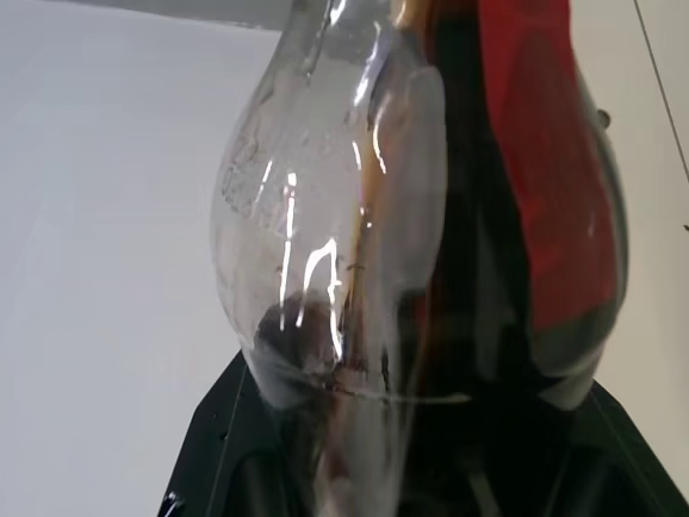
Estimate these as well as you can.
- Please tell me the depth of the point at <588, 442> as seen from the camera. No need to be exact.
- roughly 66 millimetres
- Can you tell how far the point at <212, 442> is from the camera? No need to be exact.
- roughly 65 millimetres
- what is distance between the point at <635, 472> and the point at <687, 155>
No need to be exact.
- roughly 380 millimetres
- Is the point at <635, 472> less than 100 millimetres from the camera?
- yes
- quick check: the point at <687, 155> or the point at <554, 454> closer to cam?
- the point at <554, 454>
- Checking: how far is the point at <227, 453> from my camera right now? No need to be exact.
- roughly 63 millimetres
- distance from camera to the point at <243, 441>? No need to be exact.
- roughly 63 millimetres
